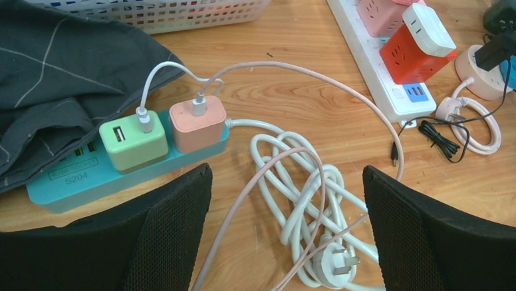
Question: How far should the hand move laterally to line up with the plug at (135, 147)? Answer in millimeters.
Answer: Left 108 millimetres.

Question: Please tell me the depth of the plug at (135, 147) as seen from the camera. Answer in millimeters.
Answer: ~203 millimetres.

